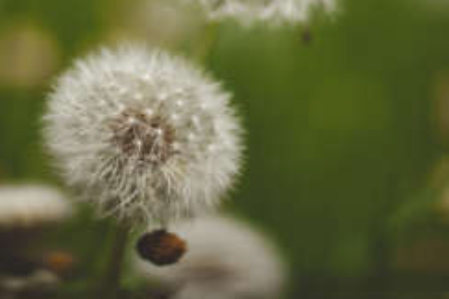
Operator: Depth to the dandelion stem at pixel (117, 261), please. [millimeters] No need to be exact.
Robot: 327 millimetres
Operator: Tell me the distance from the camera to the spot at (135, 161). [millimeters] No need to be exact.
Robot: 315 millimetres
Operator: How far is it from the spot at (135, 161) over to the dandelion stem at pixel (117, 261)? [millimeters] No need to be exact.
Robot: 24 millimetres
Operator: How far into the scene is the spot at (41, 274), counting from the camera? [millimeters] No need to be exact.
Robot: 342 millimetres
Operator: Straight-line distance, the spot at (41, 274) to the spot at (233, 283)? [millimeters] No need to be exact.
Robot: 45 millimetres
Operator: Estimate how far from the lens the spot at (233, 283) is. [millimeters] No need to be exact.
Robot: 362 millimetres
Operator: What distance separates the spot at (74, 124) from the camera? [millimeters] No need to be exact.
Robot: 321 millimetres
